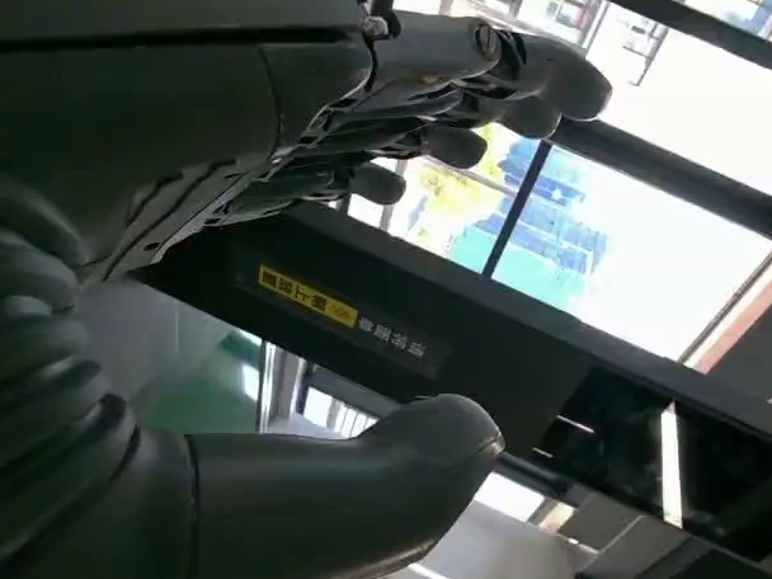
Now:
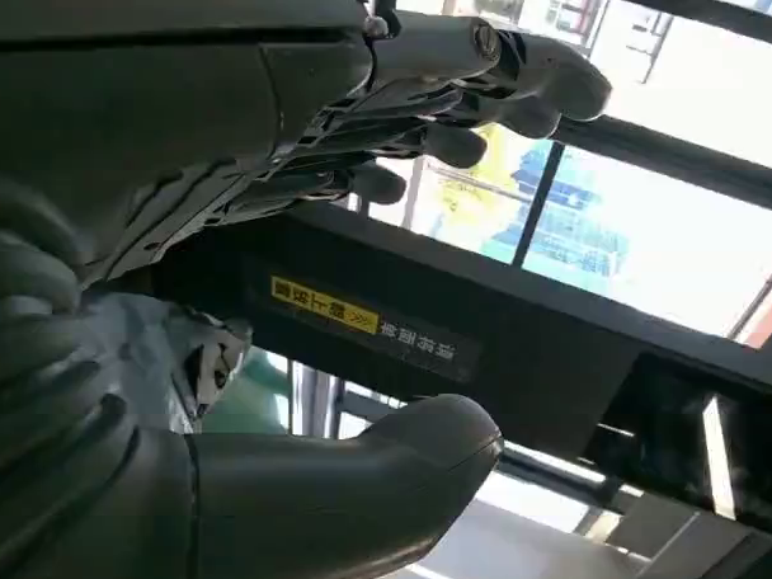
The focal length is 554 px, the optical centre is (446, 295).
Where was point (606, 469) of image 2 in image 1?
[555, 467]
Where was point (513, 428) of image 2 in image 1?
hidden
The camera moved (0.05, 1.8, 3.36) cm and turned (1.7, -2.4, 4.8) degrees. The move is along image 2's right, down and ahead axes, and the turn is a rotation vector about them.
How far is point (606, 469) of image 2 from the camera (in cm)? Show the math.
Match in image 1: (555, 467)
Lens distortion: small
Without the rotation = (555, 467) rotated by (-1.7, 2.4, -4.8) degrees = (596, 476)
Shift in x = 596 - 606 = -10 px
Pixels from centre = 596 - 446 = 150 px
Depth = (focal length * move right - pixels from centre * move ahead) / shift = (554 * 0.05 - 150 * 3.36) / (-10) = (27.7 - 504) / (-10) = -476.3 / (-10) = 47.6 cm
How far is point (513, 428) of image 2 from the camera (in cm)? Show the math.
Match in image 1: hidden, so can't triangulate
Depth by eye ≈ 49.8 cm
